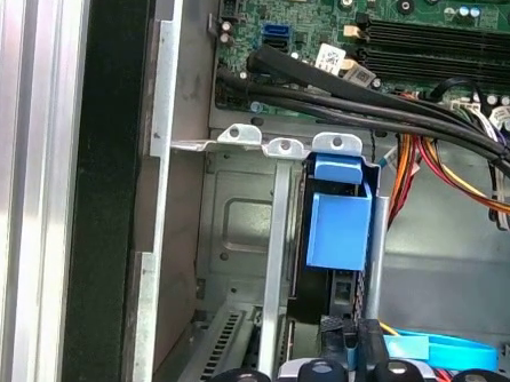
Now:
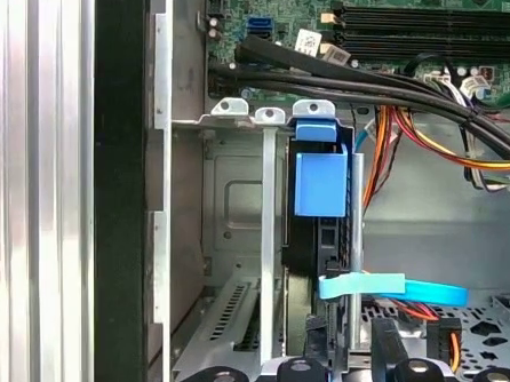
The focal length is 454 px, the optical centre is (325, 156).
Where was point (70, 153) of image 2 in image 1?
[61, 155]
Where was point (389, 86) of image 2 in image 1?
[415, 113]
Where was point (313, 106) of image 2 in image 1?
[337, 141]
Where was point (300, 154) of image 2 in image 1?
[317, 195]
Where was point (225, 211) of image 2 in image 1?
[224, 230]
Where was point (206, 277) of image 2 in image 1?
[198, 300]
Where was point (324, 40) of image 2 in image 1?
[346, 56]
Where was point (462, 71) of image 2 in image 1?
[492, 99]
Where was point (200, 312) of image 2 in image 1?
[189, 341]
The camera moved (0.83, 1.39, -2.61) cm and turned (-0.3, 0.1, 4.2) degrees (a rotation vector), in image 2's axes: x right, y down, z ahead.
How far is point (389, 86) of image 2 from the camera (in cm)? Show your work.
Same point in image 1: (415, 113)
Lens distortion: small
With the camera's turn undone = (415, 113) rotated by (0.3, -0.1, -4.2) degrees = (411, 104)
Parallax in x = 411 − 389 = 22 px
Pixels from centre = 411 − 325 = 86 px
Depth = (focal length × move right − pixels from centre × move ahead) ÷ parallax = (454 × 0.83 − 86 × (-2.61)) ÷ 22 = (376.82 − (-224.46)) ÷ 22 = 601.28 ÷ 22 = 27.3 cm
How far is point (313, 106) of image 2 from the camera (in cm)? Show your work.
Same point in image 1: (337, 141)
Lens distortion: small
With the camera's turn undone = (337, 141) rotated by (0.3, -0.1, -4.2) degrees = (335, 138)
Parallax in y = 138 − 106 = 32 px
Pixels from centre = 138 − 156 = -18 px
Depth = (focal length × move down − pixels from centre × move ahead) ÷ parallax = (454 × 1.39 − (-18) × (-2.61)) ÷ 32 = (631.06 − 46.98) ÷ 32 = 584.08 ÷ 32 = 18.3 cm
